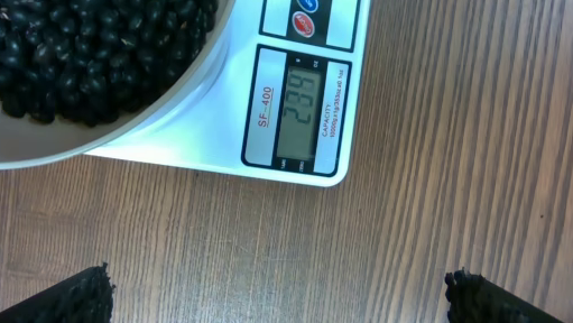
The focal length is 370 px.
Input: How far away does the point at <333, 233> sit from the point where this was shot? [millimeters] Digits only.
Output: 222
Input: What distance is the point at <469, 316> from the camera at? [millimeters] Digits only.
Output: 92
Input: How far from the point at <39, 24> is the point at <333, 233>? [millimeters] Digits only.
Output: 186
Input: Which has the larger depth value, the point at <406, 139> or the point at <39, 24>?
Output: point at <406, 139>
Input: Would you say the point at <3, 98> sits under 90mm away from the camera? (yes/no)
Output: no
